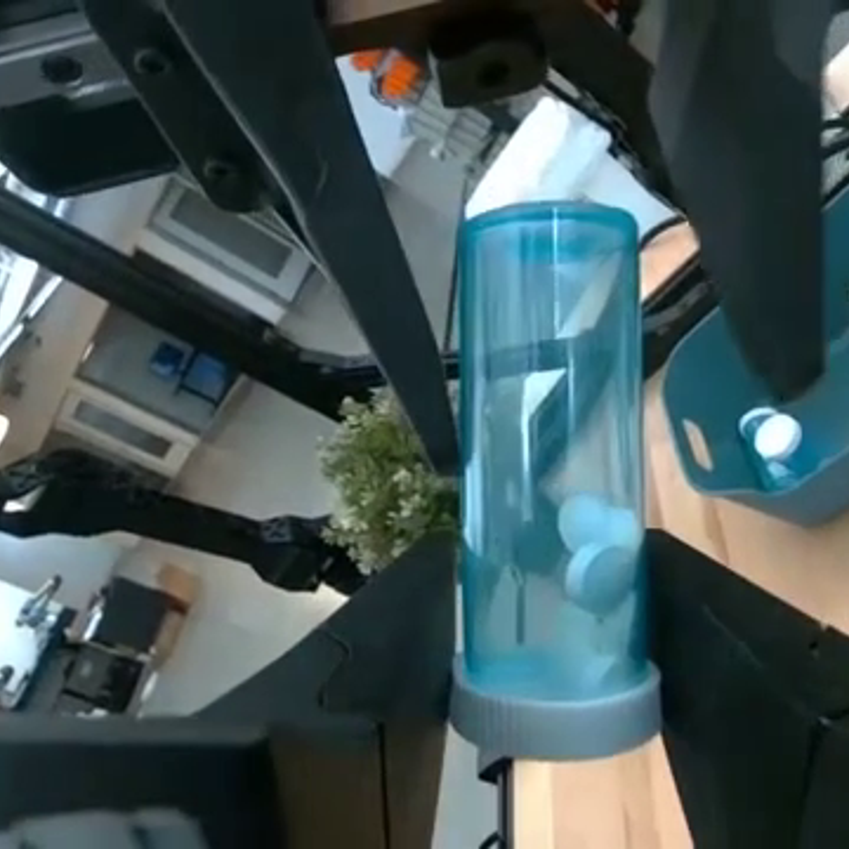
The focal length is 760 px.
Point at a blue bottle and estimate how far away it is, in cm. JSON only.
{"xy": [553, 673], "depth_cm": 8.7}
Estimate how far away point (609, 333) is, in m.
0.089
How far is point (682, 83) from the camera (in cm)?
10.9
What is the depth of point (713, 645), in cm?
7.7
